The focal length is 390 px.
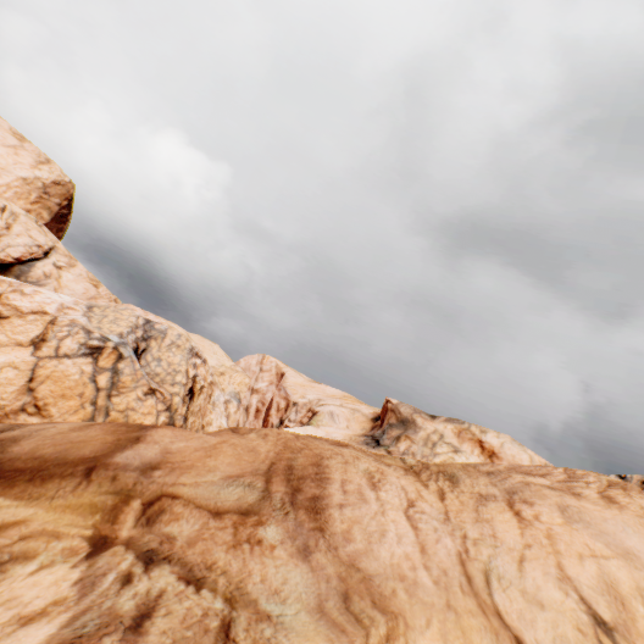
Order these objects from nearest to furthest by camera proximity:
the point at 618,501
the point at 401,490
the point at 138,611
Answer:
1. the point at 138,611
2. the point at 401,490
3. the point at 618,501

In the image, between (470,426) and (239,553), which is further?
(470,426)

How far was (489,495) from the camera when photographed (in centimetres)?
793

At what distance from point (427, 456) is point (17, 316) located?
32655 mm

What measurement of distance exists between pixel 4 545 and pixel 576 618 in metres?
6.74

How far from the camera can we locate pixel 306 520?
207 inches

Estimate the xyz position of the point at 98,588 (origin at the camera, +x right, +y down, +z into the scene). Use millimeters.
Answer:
(-1883, 2252, 3411)

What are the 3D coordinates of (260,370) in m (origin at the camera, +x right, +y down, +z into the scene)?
(-8.32, 6.61, 53.76)

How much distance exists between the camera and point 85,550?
4337 millimetres

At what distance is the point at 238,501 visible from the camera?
5557 millimetres

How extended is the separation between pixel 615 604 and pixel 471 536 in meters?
1.91

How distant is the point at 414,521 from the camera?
6.02m

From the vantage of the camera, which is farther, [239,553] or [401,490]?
[401,490]

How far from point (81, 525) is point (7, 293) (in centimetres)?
3115

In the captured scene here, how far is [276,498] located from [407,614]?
7.87 feet

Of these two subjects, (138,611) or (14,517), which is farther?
(14,517)

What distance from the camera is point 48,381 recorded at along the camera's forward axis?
28.2m

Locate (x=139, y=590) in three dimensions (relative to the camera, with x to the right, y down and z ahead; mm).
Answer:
(-1551, 2299, 3443)

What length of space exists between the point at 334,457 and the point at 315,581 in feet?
10.7

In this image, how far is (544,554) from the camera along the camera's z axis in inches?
235

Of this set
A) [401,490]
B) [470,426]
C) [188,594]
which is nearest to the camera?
[188,594]

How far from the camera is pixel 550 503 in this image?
7273mm

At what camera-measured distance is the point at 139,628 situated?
2.83 metres
